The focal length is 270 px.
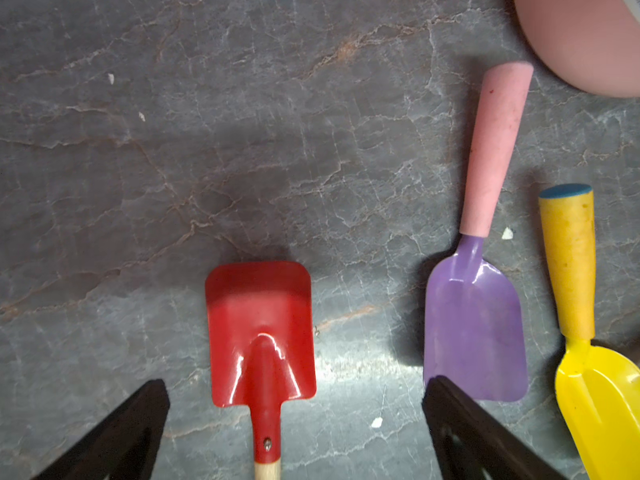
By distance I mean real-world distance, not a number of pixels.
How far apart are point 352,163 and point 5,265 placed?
0.761 ft

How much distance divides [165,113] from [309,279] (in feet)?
0.451

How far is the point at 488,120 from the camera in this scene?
18.0cm

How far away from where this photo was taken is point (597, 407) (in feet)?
0.721

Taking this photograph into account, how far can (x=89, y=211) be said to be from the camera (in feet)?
0.525

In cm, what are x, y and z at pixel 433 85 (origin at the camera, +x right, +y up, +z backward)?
(7.9, 10.3, -19.8)

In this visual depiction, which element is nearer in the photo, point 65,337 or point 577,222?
point 65,337

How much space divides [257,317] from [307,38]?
178 mm

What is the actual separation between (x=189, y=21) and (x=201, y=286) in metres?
0.164

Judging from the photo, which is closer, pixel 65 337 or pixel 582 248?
pixel 65 337

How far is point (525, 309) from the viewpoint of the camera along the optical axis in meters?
0.215

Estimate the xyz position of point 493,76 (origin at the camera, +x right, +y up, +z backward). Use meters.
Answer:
(0.106, 0.095, -0.178)

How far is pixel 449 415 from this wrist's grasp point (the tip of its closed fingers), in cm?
4.8

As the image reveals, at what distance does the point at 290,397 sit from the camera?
0.590 feet

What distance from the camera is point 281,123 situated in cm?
18.1

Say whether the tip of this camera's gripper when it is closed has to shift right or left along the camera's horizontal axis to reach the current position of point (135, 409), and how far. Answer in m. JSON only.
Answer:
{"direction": "left", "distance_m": 0.045}

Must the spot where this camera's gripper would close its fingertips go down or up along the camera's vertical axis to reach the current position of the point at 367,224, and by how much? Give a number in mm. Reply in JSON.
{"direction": "up", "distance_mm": 60}

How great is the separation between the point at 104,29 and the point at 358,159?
182 millimetres

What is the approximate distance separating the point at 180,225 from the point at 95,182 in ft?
0.193

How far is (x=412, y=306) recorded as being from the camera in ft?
0.655

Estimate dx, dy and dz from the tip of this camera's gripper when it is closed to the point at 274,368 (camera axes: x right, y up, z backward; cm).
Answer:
(-2.2, -2.9, -7.9)

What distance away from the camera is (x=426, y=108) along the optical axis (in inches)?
7.80

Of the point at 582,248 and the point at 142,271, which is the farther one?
the point at 582,248

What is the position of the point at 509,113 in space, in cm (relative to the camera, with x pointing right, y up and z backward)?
(11.4, 7.2, -17.5)

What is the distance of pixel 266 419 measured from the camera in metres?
0.170
